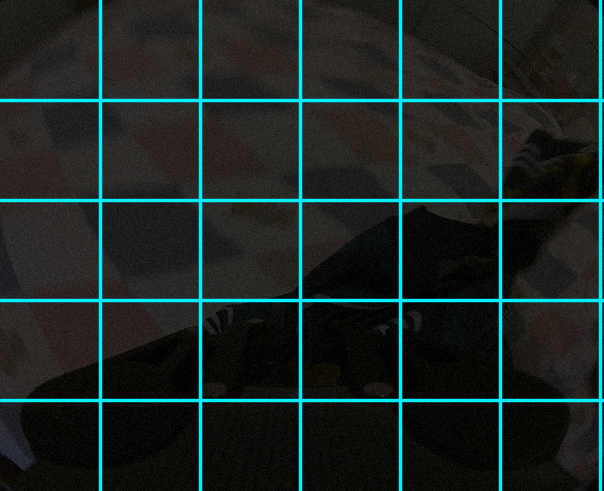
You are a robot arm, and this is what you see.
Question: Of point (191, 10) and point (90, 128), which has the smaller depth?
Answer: point (90, 128)

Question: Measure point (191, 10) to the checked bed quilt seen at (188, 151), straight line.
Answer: approx. 0.506 meters

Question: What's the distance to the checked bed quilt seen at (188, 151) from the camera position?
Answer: approx. 0.356 meters

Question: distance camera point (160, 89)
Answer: approx. 0.385 meters

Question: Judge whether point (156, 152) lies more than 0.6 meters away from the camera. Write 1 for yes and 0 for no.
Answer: 0

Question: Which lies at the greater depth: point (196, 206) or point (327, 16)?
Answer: point (327, 16)

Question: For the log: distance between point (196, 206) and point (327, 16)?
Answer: approx. 0.834 meters

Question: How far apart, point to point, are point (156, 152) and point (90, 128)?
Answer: approx. 0.142 meters

